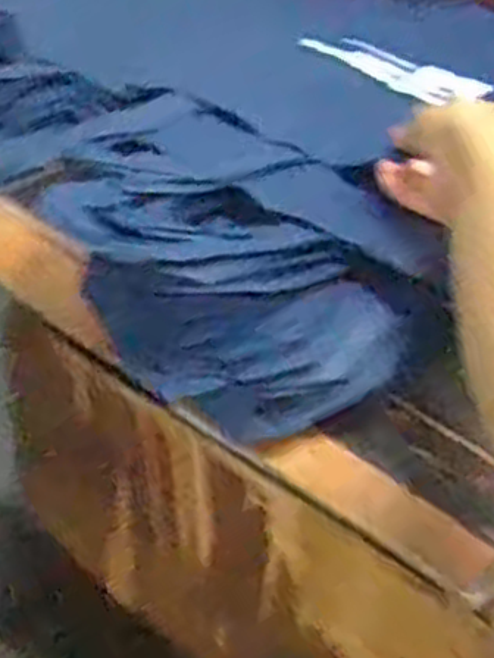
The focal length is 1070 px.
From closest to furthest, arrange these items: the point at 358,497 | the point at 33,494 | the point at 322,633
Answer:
1. the point at 358,497
2. the point at 322,633
3. the point at 33,494

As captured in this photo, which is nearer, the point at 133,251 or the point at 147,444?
the point at 133,251

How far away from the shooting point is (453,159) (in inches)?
22.12

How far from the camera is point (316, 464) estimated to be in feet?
1.863

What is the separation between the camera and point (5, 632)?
1.283m

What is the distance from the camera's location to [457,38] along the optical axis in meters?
1.020

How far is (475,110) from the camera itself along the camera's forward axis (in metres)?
0.577

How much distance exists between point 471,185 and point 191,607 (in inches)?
26.40

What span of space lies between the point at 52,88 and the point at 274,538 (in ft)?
1.459

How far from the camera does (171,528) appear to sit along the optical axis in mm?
1073

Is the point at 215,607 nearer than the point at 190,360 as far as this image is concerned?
No

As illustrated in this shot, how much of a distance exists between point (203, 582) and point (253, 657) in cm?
8.3

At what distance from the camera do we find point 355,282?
23.24 inches

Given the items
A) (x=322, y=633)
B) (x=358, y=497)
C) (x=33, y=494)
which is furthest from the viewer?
(x=33, y=494)

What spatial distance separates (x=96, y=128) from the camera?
0.789m

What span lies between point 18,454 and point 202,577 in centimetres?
29.1

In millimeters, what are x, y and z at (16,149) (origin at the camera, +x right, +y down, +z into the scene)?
(-170, -133, 775)

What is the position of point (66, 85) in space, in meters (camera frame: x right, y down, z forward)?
(-0.137, -0.185, 0.793)

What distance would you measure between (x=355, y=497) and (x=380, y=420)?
0.064m

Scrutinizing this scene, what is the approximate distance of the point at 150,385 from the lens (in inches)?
23.45

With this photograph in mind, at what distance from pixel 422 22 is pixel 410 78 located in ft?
0.787

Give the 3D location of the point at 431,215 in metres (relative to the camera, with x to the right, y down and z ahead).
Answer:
(0.109, -0.068, 0.632)

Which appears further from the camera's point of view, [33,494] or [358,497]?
[33,494]
